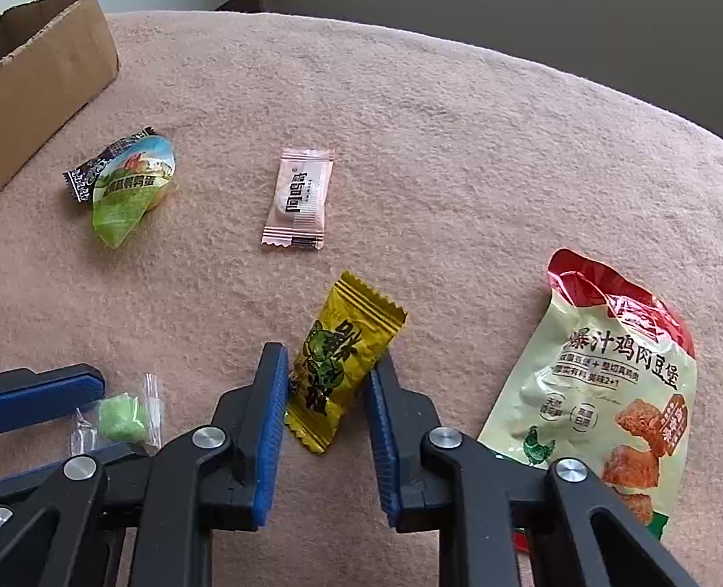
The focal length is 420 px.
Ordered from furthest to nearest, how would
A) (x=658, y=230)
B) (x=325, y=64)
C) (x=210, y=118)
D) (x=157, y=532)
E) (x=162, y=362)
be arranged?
(x=325, y=64) → (x=210, y=118) → (x=658, y=230) → (x=162, y=362) → (x=157, y=532)

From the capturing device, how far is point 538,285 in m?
0.142

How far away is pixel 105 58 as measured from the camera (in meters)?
0.196

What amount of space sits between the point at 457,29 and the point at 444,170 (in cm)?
58.6

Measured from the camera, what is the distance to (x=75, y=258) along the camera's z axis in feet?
0.477

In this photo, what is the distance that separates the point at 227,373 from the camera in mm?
126

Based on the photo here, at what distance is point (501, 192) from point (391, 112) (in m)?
0.066

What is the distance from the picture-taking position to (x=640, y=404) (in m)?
0.106

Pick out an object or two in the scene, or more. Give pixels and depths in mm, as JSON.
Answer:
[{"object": "yellow sweet", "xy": [339, 359], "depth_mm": 113}]

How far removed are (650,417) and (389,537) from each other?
85 mm

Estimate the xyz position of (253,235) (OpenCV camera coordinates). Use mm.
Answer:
(-40, -21, 152)

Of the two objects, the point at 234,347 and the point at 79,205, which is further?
the point at 79,205

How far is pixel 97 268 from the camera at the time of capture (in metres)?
0.144

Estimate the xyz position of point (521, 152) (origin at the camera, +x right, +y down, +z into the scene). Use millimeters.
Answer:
(74, -62, 174)

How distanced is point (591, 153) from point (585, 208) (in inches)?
1.52

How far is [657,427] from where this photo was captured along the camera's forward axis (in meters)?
0.104

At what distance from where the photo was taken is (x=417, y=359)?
130mm

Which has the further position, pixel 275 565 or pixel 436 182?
pixel 436 182
